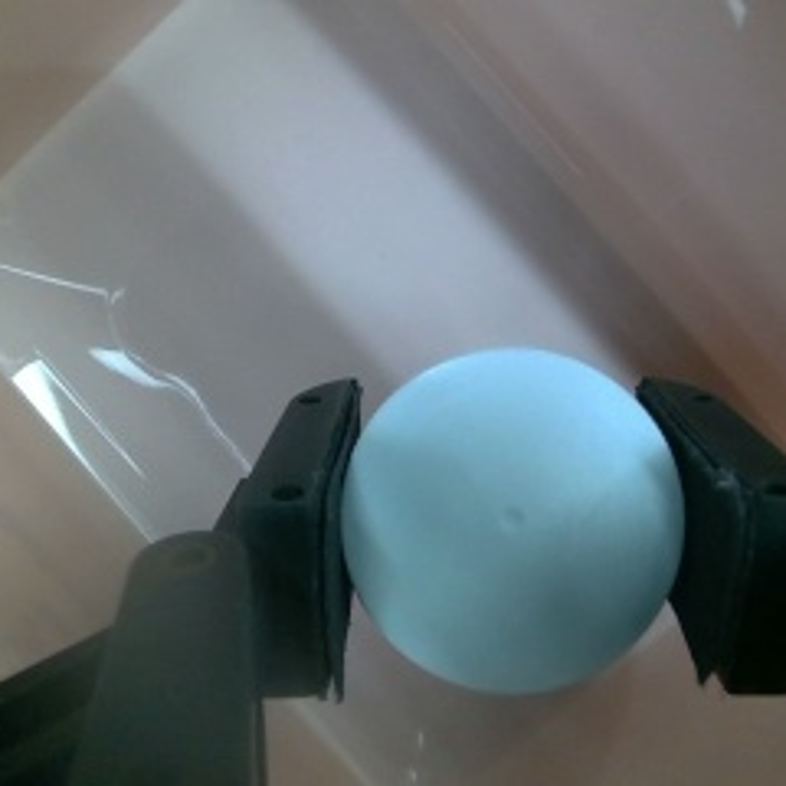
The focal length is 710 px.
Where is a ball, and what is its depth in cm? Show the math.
Position in the image: (509, 486)
Edges: (512, 352), (512, 692)
Size in the image = 692 - 352 = 340 px
Real size ≈ 4.0 cm
Depth = focal length * real size / size in the image = 710 * 4.0 / 340 = 8.4 cm
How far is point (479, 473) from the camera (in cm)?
8.2
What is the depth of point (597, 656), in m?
0.08
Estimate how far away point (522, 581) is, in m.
0.08
